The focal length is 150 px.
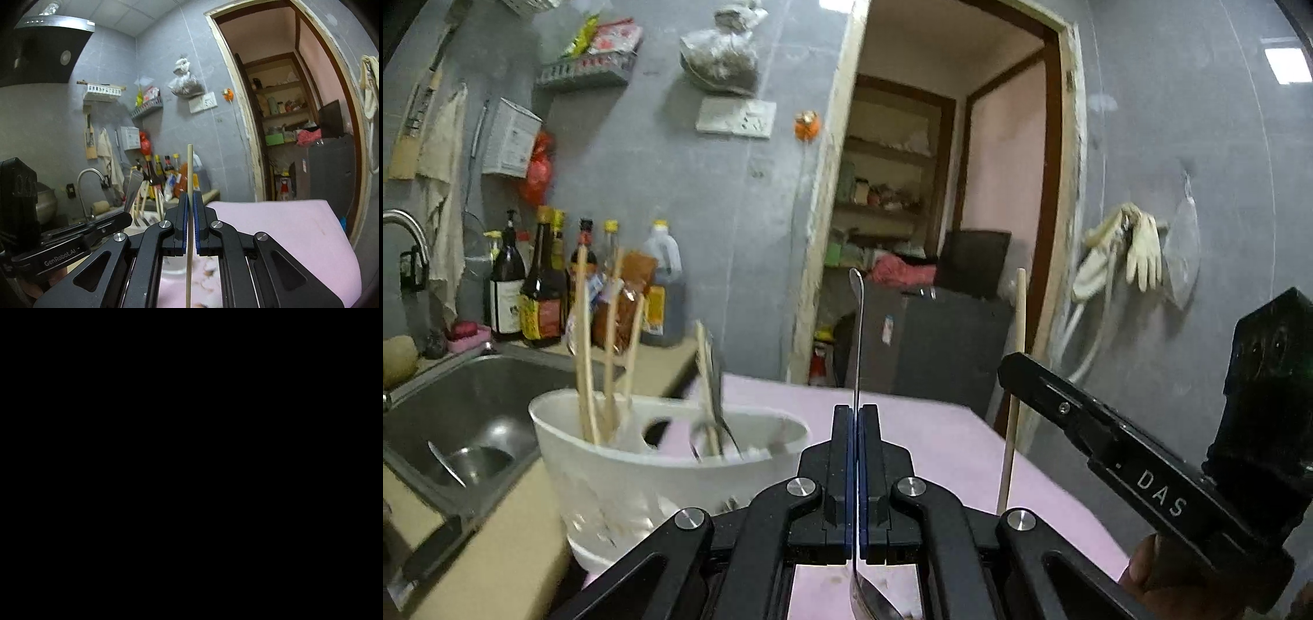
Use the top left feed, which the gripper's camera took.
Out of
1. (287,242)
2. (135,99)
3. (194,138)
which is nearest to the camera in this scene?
(287,242)

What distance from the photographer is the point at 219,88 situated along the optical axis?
2.420 feet

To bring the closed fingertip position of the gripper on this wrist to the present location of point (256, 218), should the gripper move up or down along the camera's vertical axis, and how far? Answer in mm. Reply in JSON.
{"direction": "down", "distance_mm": 145}

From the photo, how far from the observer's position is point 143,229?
22.1cm

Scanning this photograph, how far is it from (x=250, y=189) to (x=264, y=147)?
96.4 cm

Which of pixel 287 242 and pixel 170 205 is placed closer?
pixel 287 242

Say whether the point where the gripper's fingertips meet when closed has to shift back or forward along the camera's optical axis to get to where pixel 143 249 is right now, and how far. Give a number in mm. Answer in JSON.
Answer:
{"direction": "back", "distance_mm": 71}

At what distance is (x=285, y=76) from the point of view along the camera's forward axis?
56.97 inches

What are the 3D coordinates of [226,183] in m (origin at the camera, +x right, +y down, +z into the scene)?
(0.214, 0.137, 0.788)

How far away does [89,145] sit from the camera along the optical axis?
2.392 feet

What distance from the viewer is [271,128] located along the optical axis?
1.656 metres

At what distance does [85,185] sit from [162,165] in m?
0.542

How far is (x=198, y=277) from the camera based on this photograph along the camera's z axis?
207mm

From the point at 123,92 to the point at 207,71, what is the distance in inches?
25.74

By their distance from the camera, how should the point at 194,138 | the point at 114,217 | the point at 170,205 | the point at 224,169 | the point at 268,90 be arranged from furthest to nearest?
the point at 268,90, the point at 194,138, the point at 224,169, the point at 170,205, the point at 114,217

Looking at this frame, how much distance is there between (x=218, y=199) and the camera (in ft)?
2.680

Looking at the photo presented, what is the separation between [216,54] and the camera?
2.320ft

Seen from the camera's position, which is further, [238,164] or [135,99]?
[135,99]

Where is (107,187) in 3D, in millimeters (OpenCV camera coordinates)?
(-501, 184, 796)

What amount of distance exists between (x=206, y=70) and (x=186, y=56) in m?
0.210

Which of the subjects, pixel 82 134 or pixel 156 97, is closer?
pixel 82 134

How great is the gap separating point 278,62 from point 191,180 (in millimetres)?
2271

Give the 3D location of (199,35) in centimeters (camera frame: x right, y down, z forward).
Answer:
(8.0, -84.8, 73.6)

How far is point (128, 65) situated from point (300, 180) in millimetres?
1851

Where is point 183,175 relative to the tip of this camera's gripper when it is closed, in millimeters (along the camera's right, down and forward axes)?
(-27, 55, 664)

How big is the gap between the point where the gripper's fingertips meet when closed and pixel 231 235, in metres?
0.065

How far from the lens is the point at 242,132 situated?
710 mm
